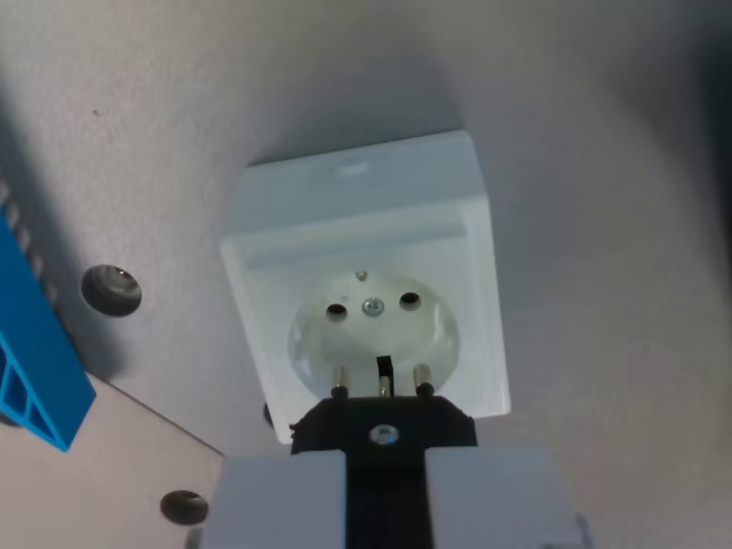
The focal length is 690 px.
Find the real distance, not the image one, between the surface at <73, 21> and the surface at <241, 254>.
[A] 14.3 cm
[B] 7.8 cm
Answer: B
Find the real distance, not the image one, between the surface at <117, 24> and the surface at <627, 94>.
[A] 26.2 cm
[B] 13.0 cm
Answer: B
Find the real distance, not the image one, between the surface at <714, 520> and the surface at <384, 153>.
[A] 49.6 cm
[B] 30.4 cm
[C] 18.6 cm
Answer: C
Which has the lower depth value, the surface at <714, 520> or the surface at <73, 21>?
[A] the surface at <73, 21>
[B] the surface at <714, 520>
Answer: A
